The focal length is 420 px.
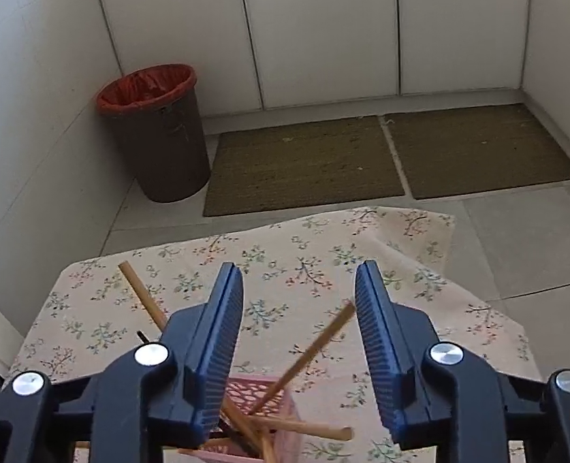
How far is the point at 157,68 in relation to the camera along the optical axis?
3.365 ft

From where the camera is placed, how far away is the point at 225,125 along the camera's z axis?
1.241 meters

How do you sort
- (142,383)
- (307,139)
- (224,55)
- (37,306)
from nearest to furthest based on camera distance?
(142,383), (37,306), (224,55), (307,139)

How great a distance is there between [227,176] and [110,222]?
33.6 cm

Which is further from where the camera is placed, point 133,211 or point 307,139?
point 307,139

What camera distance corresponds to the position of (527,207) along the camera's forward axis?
868 millimetres

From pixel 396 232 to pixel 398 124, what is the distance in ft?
2.315

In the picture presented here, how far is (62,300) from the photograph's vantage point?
527 millimetres

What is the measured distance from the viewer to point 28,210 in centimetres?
70.5

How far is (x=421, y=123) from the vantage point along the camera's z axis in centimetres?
116.6

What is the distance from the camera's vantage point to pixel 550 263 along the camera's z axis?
74.6cm

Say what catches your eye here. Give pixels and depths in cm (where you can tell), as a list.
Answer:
- red liner (148, 87): 104.0 cm
- pink lattice basket (282, 461)

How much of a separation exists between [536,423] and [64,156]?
3.120 feet

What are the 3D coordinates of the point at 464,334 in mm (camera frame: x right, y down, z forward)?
(191, 116, 416)

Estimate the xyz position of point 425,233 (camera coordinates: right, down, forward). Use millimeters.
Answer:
(202, 7, 586)

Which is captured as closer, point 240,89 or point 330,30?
point 330,30

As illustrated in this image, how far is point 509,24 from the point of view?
953mm

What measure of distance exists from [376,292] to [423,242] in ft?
1.659
